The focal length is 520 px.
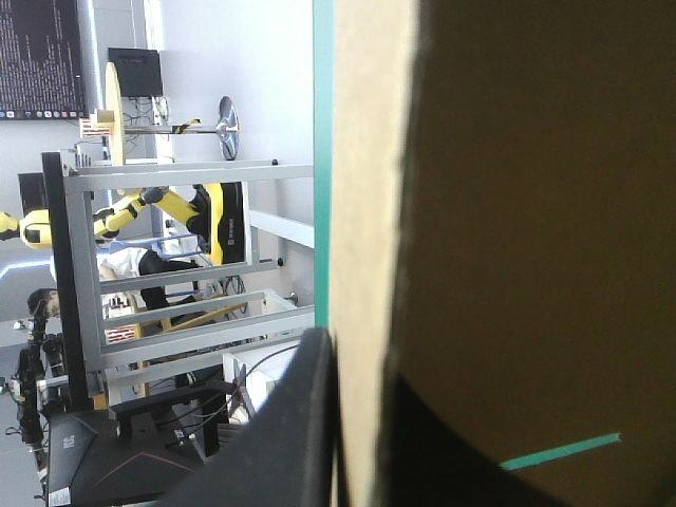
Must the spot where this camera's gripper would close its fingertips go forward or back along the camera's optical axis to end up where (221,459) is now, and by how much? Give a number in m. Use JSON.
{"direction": "back", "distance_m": 0.051}

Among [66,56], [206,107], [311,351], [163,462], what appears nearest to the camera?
[311,351]

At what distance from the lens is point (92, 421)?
1385 mm

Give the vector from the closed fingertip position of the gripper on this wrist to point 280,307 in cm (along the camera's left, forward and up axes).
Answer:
(26.9, 249.6, -37.2)

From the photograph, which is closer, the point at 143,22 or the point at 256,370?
the point at 256,370

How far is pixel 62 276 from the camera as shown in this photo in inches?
52.51

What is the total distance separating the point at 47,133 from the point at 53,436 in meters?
3.87

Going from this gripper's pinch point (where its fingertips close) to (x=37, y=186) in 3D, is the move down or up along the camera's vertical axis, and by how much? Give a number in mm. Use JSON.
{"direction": "up", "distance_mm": 363}

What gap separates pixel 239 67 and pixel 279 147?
0.68 meters

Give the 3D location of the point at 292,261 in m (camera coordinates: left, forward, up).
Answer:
(0.216, 2.698, -0.176)

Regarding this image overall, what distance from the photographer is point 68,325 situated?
1.35 meters

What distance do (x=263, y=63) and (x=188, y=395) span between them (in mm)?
1768

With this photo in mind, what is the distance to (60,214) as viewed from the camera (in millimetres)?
1331

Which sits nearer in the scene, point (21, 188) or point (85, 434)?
point (85, 434)

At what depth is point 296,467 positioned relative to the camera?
6.6cm

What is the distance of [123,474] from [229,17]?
2.53 meters

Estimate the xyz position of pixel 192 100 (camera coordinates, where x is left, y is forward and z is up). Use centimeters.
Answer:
(104.9, 390.2, 94.5)

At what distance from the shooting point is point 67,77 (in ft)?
14.82

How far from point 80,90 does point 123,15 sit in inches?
29.41

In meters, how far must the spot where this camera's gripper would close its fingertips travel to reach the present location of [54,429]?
1.48

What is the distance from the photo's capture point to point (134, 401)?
1406 millimetres

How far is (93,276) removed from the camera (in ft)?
4.72

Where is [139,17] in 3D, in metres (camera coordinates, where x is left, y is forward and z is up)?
(1.707, 4.643, 1.854)

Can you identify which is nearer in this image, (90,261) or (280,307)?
(90,261)

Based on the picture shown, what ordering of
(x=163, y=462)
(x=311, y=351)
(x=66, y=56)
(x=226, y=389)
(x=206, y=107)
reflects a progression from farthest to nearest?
(x=66, y=56), (x=206, y=107), (x=226, y=389), (x=163, y=462), (x=311, y=351)

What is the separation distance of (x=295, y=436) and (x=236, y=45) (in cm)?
312.6

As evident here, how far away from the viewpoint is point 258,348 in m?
1.71
